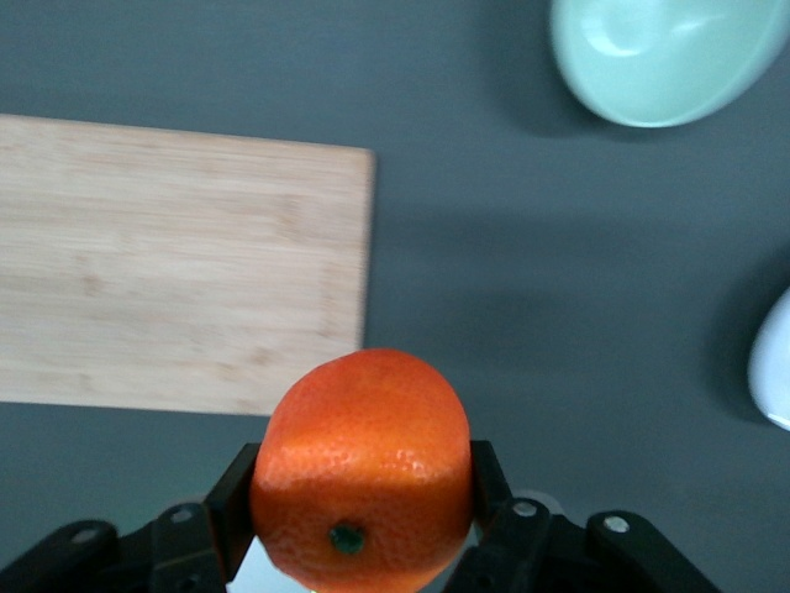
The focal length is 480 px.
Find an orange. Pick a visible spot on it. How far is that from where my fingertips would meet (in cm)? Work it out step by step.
Where the fingertips would meet: pixel (368, 482), depth ≈ 16.4 cm
Orange: pixel (361, 491), depth ≈ 11.9 cm
Forward = object depth - fingertip depth = 11.9 - 16.4 = -4.5 cm
Right of the fingertips ≈ 0.1 cm
Down from the fingertips ≈ -1.5 cm
Total distance = √(forward² + right² + down²) = √((-4.5)² + 0.1² + (-1.5)²) = 4.7 cm
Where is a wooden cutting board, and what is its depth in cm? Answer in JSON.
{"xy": [182, 268], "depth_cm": 36.9}
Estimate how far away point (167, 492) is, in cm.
48.3
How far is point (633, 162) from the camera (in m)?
0.361
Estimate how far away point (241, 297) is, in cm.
38.1
